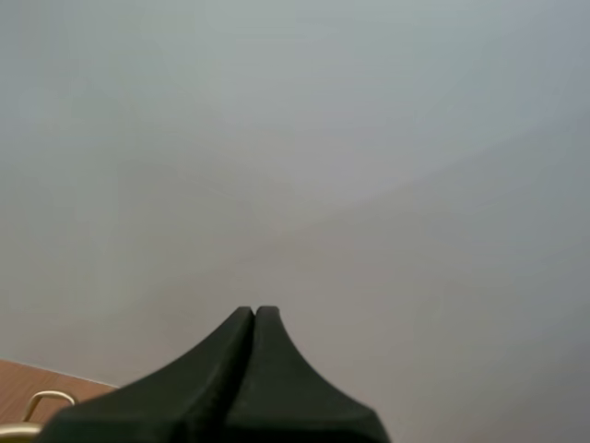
**For this photo, is the point at (288, 121) or the point at (265, 286) closer to the camera?**
the point at (288, 121)

**Of the two, the point at (222, 95) and the point at (171, 342), which one is farther back?**
the point at (171, 342)

**What's the camera depth reading for the point at (405, 87) in cm?**
30.7 centimetres

**camera to the point at (524, 179) distance pls
Measure in cm.**
32.3 centimetres

**Under 88 centimetres from the camera, the point at (264, 192)? Answer yes or no.**
yes

**Quick check: how far is the point at (265, 286) from the point at (222, 95) in cm?**
20.5 centimetres

**How far is the point at (524, 179) located from the point at (171, 342) in cm?**
43.3 centimetres

